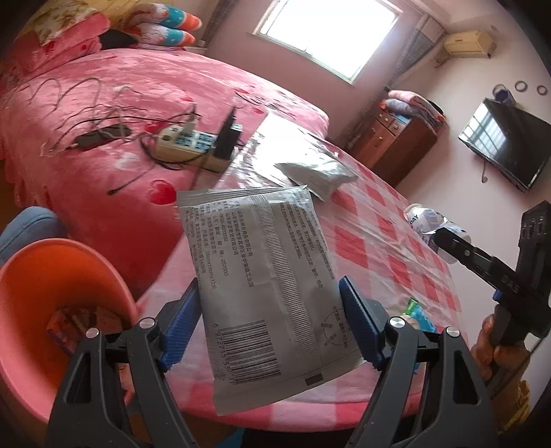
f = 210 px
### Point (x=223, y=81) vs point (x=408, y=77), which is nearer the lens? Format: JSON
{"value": "point (x=223, y=81)"}

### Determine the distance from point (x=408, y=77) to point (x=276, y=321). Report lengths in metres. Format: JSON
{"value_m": 2.867}

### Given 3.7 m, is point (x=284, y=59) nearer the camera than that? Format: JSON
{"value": true}

